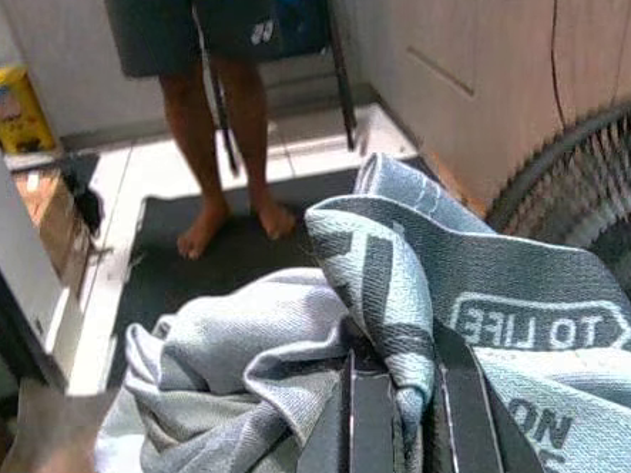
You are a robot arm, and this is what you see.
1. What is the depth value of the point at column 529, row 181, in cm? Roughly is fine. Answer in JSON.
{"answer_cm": 44}
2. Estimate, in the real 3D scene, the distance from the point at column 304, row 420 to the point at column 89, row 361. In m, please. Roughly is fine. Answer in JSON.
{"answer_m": 1.16}
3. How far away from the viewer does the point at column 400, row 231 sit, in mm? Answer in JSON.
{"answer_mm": 119}
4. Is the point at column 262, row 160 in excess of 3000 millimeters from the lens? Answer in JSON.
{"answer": false}
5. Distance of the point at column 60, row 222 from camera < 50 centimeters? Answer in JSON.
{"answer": false}
